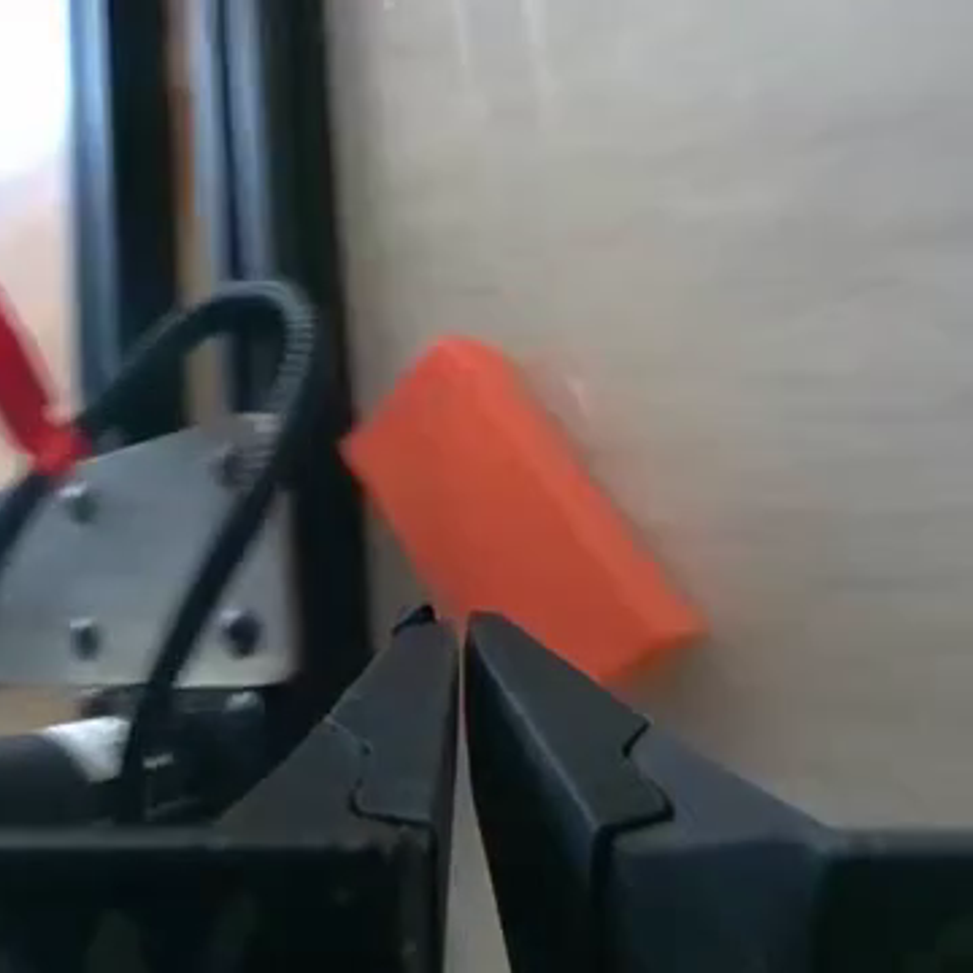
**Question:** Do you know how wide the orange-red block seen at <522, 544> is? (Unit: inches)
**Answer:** 1.2 inches

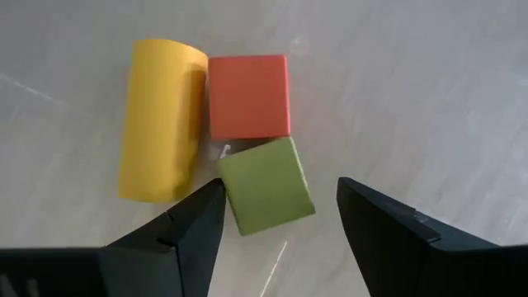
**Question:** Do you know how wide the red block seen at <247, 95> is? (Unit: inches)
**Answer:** 1.1 inches

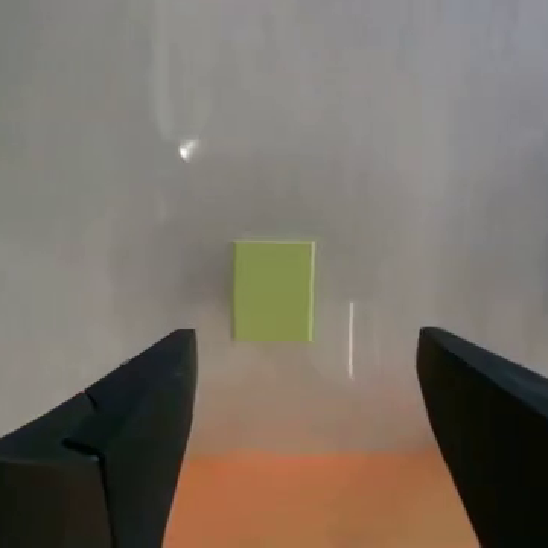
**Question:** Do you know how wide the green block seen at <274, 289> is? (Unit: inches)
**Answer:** 1.2 inches

